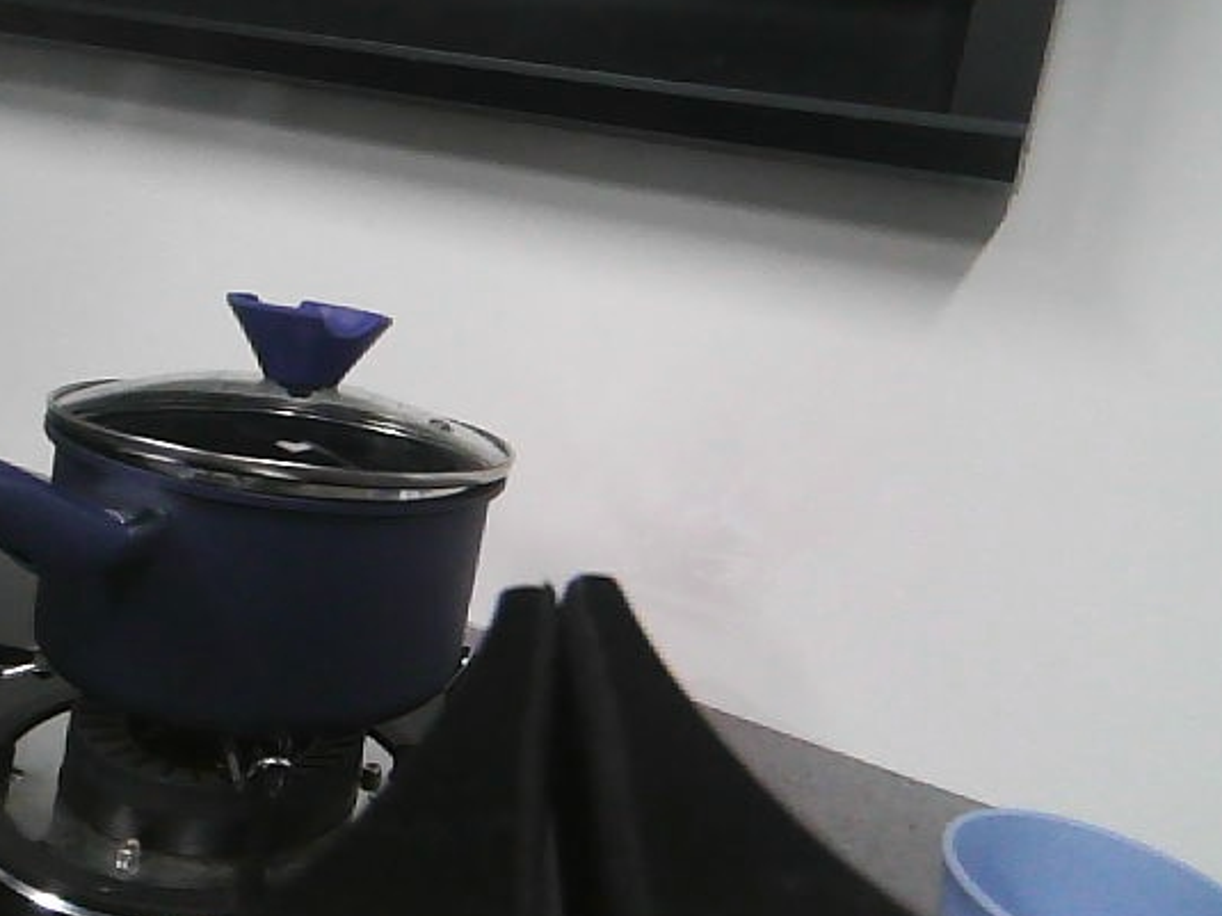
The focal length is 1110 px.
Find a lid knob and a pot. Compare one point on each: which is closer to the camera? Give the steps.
Lid knob: at (311, 343), depth ≈ 40.9 cm
Pot: at (250, 549), depth ≈ 35.7 cm
Compare the depths: 35.7 < 40.9
Closer: pot
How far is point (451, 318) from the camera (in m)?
0.70
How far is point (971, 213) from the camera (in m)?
0.57
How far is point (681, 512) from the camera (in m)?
0.64
